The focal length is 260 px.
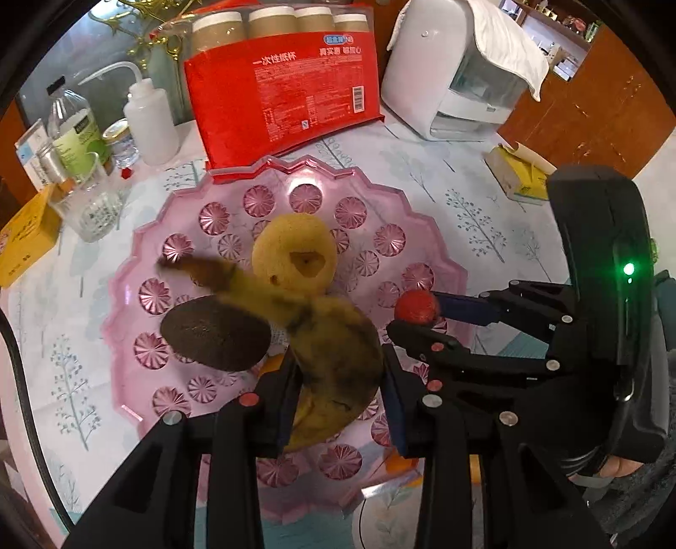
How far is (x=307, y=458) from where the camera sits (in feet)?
0.478

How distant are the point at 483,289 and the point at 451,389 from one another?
0.726 feet

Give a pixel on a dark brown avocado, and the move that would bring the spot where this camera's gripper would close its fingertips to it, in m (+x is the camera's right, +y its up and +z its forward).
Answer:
(215, 333), offset (-0.078, 0.004, 0.023)

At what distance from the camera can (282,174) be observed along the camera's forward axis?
21.3cm

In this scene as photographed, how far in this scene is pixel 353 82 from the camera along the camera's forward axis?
0.896 ft

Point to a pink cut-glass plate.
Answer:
(123, 304)

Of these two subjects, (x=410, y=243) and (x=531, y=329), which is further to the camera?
(x=410, y=243)

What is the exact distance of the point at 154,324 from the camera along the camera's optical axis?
160mm

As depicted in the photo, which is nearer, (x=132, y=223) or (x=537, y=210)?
(x=132, y=223)

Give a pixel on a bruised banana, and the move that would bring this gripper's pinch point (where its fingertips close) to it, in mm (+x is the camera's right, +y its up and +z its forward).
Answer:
(333, 338), offset (-1, 17, -43)

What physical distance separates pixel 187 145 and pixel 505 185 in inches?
20.67

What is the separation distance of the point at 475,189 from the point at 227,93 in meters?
0.373

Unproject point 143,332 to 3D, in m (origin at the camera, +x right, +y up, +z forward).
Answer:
(-0.141, -0.034, 0.150)

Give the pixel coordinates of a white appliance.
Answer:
(452, 71)

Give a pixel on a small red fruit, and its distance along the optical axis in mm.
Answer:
[416, 307], 157 mm

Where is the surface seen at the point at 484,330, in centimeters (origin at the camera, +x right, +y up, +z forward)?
(16.5, -4.9, 25.4)

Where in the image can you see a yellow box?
[25, 236]

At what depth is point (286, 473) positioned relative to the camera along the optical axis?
0.133m

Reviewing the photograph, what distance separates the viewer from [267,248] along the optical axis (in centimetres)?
17.8

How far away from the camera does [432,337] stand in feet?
0.445

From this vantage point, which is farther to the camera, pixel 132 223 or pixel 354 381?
pixel 132 223

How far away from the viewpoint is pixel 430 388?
10.3 cm

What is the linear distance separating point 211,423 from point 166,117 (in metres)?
0.360
